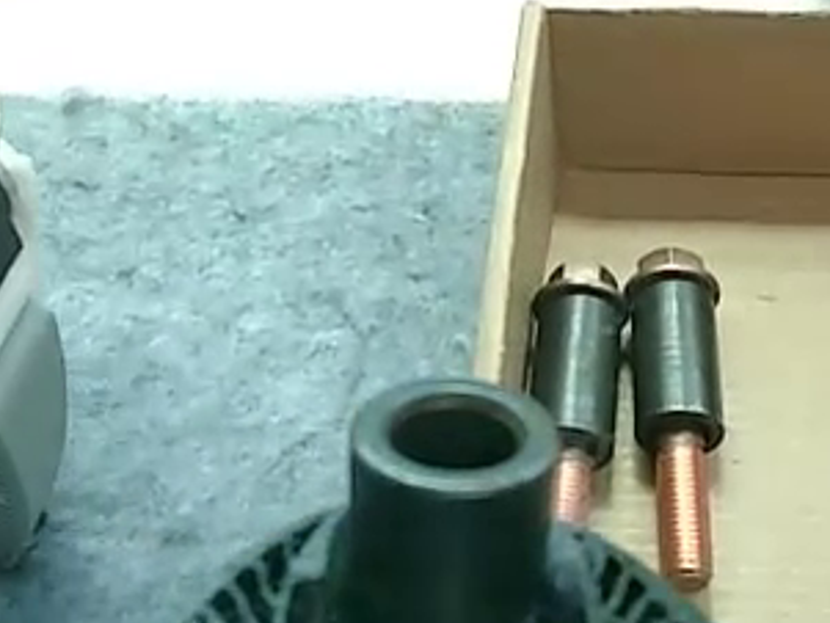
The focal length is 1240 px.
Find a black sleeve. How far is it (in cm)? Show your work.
Location: (439, 558)
Edges: (326, 570), (543, 594)
Span in the image = √((543 - 326)² + (594 - 570)²) = 218 px
Physical span ≈ 1.9 cm
Depth = focal length · physical span / span in the image = 1240 · 1.9 / 218 = 10.8 cm
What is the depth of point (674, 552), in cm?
23.0
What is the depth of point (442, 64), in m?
0.339
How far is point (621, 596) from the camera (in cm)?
10.7
